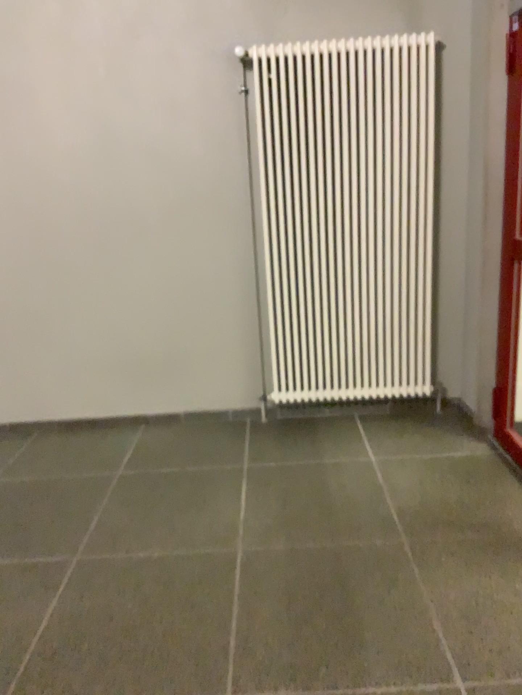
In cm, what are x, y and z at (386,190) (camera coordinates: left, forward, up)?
(-70, 324, 83)

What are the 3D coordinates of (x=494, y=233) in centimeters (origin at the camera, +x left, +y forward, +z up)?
(-115, 286, 52)

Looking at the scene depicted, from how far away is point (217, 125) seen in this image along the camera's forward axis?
3275mm

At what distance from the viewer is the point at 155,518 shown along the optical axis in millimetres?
2652

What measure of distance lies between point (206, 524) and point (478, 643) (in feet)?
3.92

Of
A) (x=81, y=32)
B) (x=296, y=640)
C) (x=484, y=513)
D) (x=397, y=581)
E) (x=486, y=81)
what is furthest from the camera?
(x=81, y=32)

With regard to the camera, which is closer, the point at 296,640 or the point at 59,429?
the point at 296,640

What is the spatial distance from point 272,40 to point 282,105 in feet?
1.22

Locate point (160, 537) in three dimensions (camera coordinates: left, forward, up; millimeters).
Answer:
(425, 2504, -847)

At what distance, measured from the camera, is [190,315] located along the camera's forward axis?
11.7ft

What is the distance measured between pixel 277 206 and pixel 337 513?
5.57 feet

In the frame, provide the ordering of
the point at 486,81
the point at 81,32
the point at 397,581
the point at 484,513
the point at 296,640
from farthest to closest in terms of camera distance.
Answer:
1. the point at 81,32
2. the point at 486,81
3. the point at 484,513
4. the point at 397,581
5. the point at 296,640

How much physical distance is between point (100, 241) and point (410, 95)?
1.92 meters

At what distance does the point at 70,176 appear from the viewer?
3367mm

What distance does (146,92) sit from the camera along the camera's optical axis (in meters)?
3.23

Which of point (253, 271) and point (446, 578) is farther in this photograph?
point (253, 271)

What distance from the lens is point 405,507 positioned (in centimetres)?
261

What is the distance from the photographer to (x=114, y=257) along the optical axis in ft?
11.5

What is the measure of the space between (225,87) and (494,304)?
1850mm

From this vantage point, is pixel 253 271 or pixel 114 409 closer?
pixel 253 271

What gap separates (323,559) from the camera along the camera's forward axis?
2285 mm

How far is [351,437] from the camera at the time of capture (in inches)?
133

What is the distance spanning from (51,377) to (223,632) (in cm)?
223
